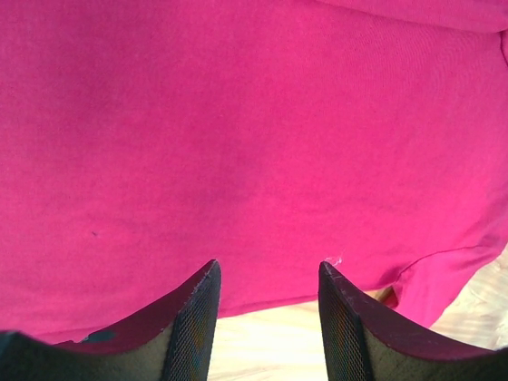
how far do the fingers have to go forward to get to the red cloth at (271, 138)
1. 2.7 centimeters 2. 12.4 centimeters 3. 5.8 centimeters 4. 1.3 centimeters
2. 12.4 centimeters

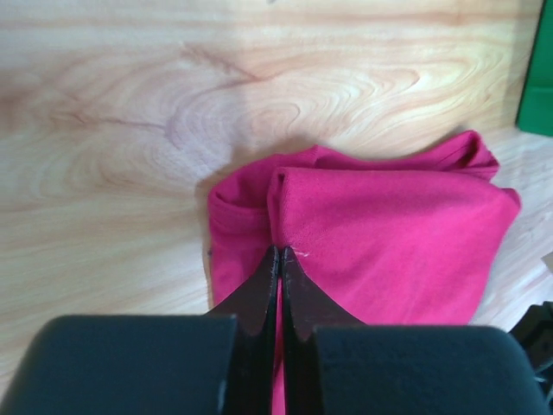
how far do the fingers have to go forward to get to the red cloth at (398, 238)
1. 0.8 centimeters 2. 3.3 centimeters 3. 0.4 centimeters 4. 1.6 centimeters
2. 3.3 centimeters

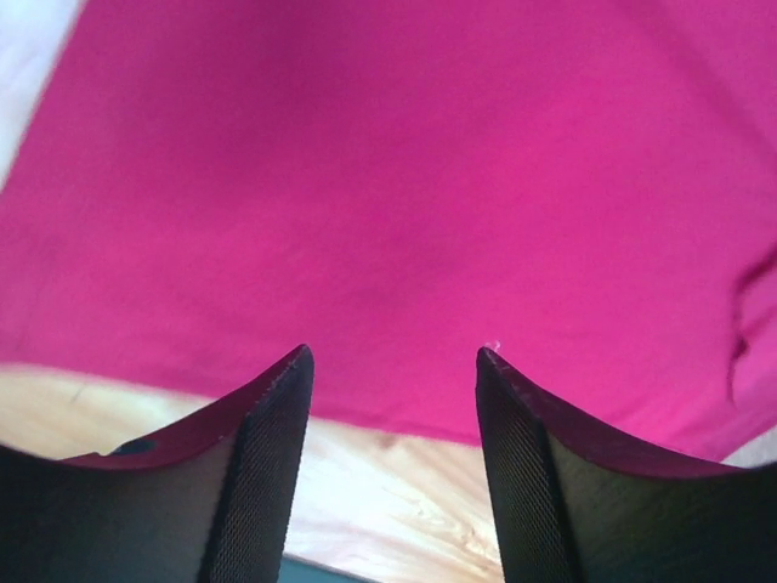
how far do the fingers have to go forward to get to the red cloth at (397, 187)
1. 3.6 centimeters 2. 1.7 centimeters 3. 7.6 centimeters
3. 7.6 centimeters

